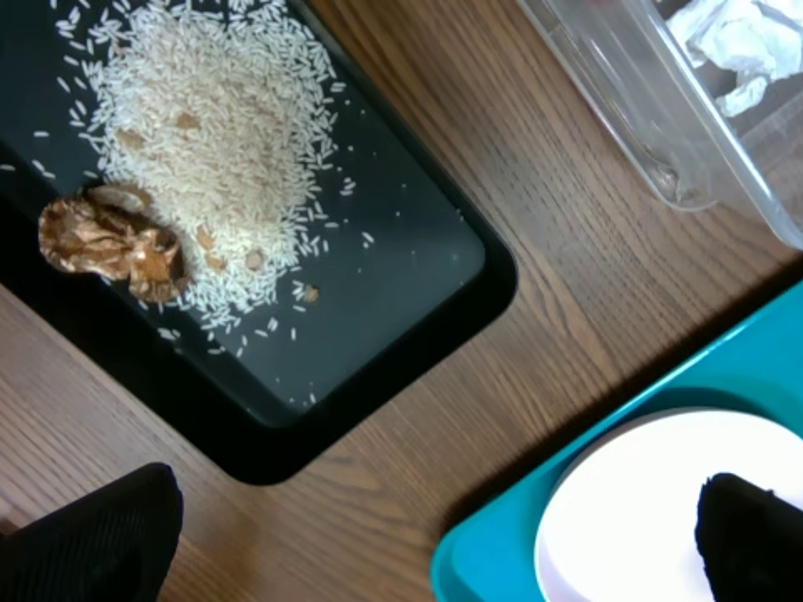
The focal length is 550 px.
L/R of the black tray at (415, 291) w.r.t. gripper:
Left.
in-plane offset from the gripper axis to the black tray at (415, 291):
0.01 m to the left / 0.05 m down.
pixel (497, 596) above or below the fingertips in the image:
Below.
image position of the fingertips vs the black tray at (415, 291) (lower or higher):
Lower.
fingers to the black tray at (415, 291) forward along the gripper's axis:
0.20 m.
